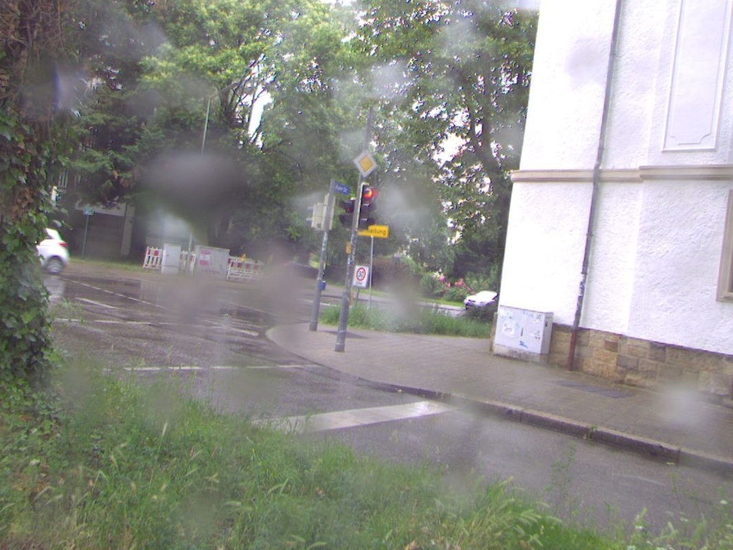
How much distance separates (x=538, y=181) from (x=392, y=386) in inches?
254

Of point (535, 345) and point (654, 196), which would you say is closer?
point (654, 196)

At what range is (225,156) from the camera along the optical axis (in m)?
37.1

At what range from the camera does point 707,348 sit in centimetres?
1169

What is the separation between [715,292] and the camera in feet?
38.4

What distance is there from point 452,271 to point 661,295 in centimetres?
5771

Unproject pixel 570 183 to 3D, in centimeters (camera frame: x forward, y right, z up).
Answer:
(1401, 417, 180)

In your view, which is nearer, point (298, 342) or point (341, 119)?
point (298, 342)

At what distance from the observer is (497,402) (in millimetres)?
9400

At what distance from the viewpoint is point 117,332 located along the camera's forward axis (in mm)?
11118

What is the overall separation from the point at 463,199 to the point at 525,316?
29.7 feet

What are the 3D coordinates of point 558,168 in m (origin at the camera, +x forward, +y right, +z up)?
(14.32, 4.01, 2.14)

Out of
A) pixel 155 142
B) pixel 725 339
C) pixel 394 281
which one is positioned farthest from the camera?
pixel 394 281

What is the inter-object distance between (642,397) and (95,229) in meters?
43.4

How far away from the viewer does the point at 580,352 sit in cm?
1354

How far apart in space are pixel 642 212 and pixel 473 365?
4151 mm

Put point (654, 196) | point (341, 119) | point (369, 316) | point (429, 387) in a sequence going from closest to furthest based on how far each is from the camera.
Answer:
point (429, 387) → point (654, 196) → point (369, 316) → point (341, 119)

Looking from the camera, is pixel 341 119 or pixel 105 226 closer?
pixel 341 119

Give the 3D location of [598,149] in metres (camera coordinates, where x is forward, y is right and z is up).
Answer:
(13.69, 4.63, 2.43)

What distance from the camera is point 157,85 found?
31.6m

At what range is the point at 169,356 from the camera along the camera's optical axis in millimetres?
9623

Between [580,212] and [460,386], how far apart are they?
5397 mm

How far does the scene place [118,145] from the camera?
111 ft
